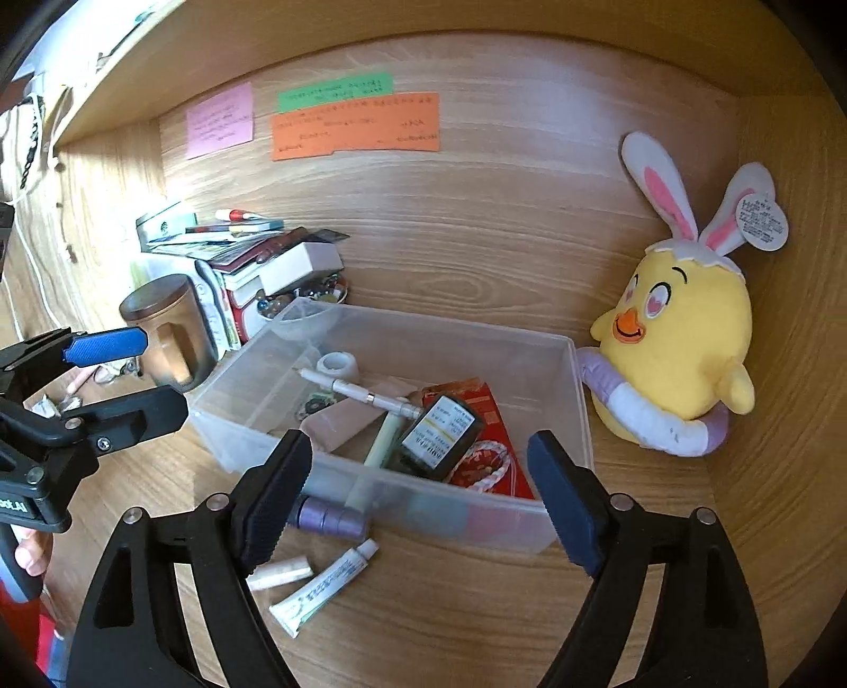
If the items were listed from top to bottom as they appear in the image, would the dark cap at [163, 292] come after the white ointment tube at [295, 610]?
no
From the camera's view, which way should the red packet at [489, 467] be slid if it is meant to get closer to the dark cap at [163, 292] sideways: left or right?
left
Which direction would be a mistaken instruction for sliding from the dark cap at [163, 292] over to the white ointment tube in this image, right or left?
left
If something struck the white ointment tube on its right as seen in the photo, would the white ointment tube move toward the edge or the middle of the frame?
the edge
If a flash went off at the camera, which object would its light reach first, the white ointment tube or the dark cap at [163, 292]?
the white ointment tube
